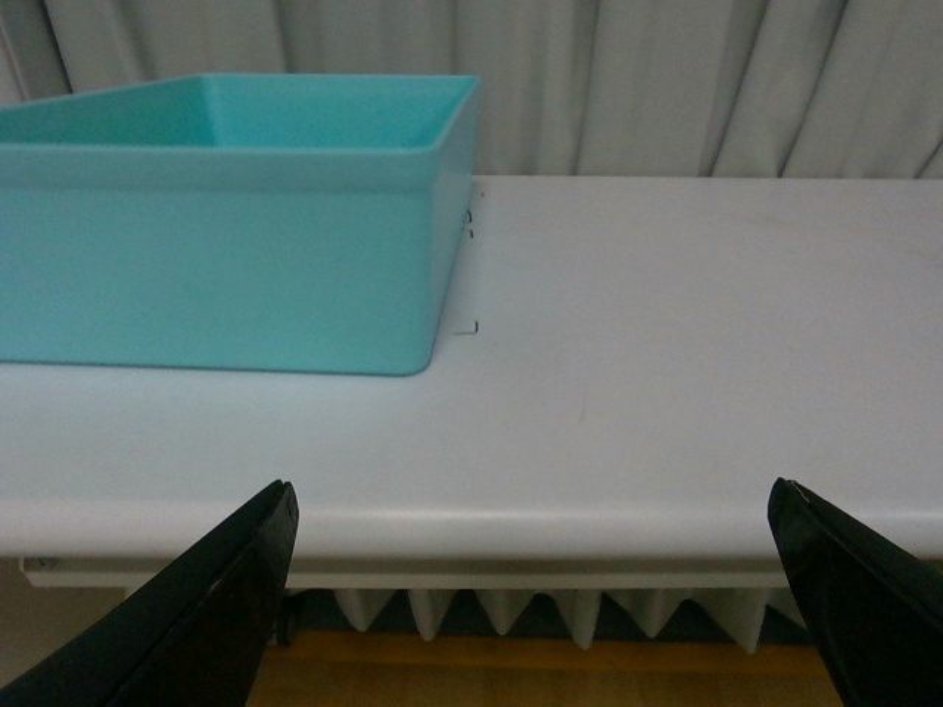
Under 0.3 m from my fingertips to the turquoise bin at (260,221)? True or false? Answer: True.
